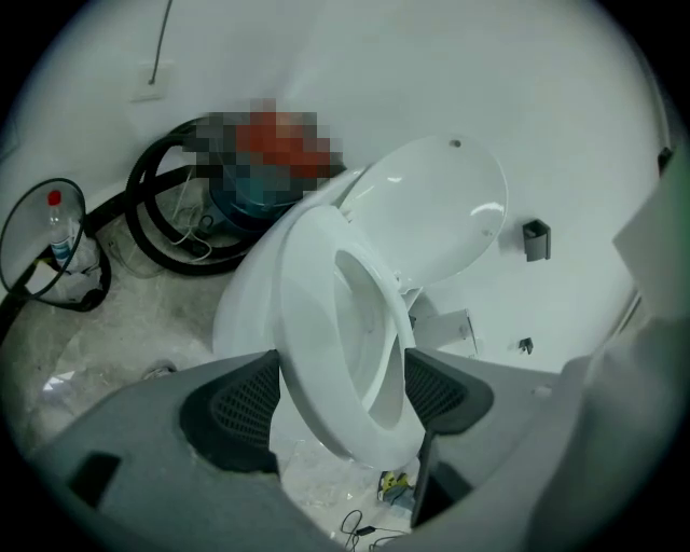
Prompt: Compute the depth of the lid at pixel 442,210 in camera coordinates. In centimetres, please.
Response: Depth: 36.2 cm.

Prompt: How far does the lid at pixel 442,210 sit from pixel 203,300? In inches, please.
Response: That's roughly 29.6 in.

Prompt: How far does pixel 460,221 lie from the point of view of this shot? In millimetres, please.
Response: It's about 368 mm away.

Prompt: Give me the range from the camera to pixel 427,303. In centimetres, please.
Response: 101.3 cm.

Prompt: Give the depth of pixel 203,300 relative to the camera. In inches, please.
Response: Somewhere near 16.8 in.

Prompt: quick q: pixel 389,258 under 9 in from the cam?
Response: No

